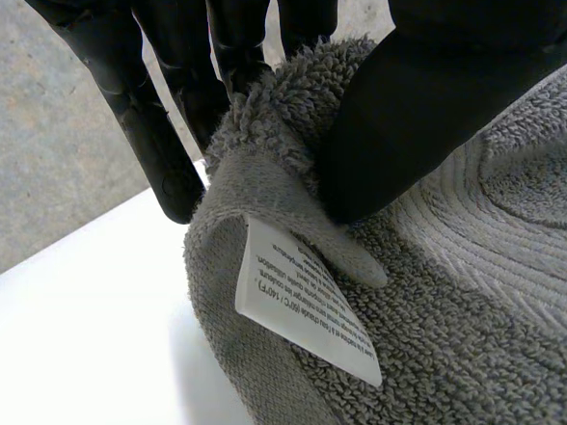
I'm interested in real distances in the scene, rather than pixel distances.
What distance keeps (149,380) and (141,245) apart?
0.184 m

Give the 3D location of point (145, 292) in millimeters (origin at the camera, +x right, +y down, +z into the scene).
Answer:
(-98, 57, 270)

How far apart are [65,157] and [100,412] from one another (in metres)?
0.391

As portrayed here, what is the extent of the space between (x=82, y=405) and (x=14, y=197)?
376 mm

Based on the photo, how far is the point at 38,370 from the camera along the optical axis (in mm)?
243

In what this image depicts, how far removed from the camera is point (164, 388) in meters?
0.180

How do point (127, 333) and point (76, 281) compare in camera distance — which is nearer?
point (127, 333)

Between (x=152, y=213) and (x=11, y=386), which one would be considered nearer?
(x=11, y=386)

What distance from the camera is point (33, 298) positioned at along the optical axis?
14.15 inches

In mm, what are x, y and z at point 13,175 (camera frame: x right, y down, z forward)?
(-328, -45, 465)

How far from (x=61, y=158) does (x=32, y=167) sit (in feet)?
0.110

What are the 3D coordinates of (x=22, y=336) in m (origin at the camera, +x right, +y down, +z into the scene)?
(-0.203, 0.097, 0.297)

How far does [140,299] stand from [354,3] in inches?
22.29

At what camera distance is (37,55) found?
1.464 feet

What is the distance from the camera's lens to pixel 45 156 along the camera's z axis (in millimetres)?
474

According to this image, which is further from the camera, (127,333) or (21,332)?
(21,332)

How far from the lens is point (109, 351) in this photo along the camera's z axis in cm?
22.6

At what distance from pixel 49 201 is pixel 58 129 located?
3.66 inches

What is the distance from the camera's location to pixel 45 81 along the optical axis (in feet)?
1.495

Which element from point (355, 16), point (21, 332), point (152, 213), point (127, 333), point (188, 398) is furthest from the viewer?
point (355, 16)

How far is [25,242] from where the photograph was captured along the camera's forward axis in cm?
48.7

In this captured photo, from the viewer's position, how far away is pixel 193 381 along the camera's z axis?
176 mm

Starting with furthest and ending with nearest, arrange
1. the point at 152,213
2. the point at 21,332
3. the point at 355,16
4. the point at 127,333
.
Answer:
the point at 355,16, the point at 152,213, the point at 21,332, the point at 127,333
